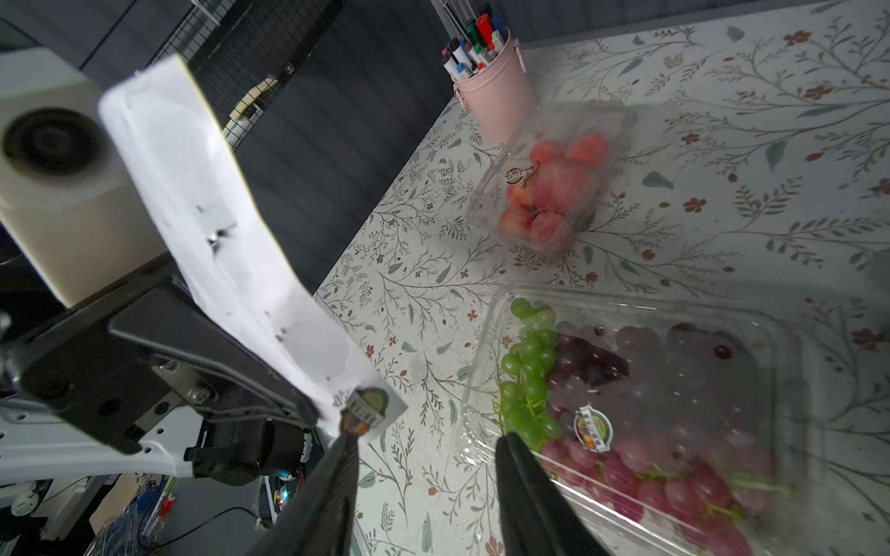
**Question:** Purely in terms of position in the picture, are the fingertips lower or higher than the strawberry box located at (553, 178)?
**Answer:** lower

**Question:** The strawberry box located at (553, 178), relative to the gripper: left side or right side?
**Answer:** right

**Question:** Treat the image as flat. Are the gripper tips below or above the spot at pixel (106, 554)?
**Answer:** above

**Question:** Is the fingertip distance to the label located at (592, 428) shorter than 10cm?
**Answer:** no

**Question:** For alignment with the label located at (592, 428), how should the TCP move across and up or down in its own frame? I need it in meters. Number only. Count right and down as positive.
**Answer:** (0.10, 0.08)

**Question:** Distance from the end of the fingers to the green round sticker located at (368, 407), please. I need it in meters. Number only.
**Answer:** 0.03

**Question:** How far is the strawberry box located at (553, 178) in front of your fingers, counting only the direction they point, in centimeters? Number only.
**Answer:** 27

